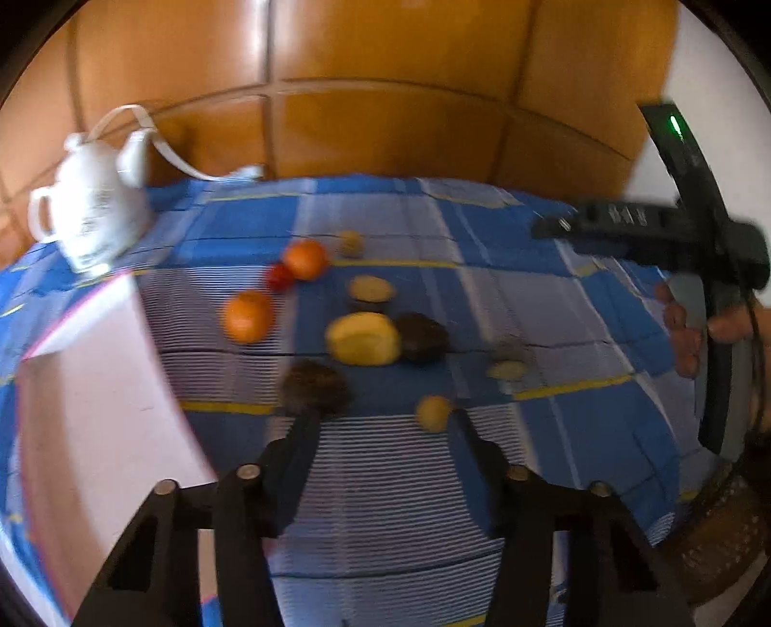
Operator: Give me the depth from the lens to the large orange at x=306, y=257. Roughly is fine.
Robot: Approximately 0.24 meters.
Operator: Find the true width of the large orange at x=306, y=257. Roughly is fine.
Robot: That'd be about 0.04 meters.
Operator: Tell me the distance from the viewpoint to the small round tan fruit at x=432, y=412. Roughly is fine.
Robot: That's 0.18 meters.
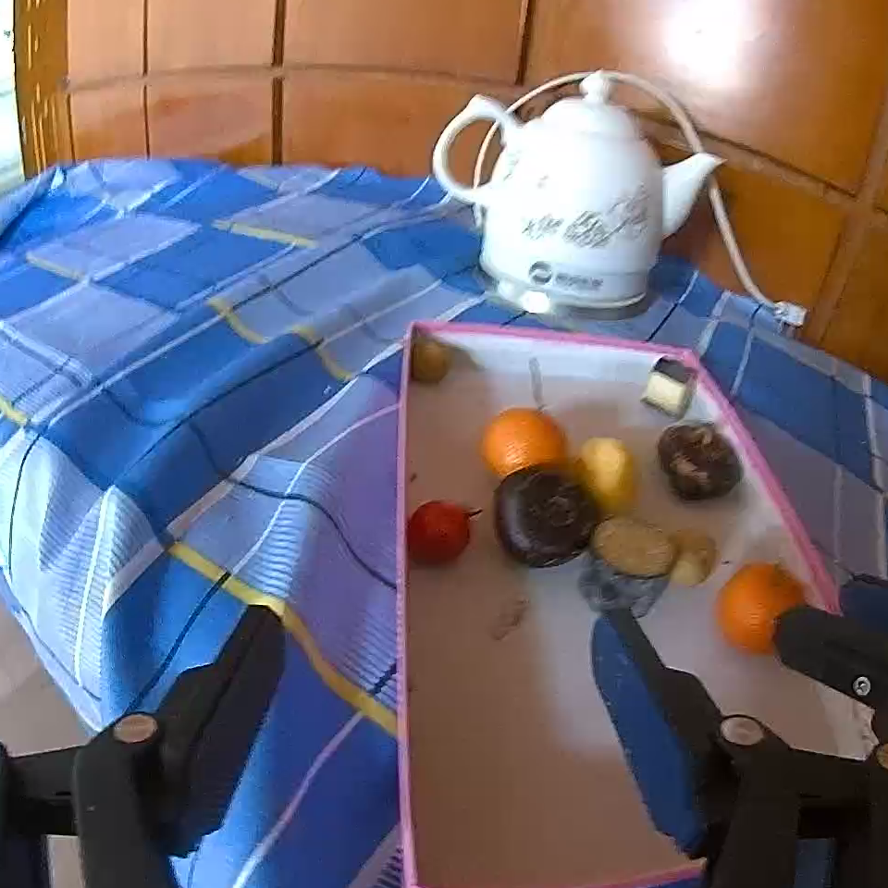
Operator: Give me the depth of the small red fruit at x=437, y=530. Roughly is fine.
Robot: Approximately 0.23 meters.
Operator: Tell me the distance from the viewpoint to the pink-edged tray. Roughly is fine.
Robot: That's 0.16 meters.
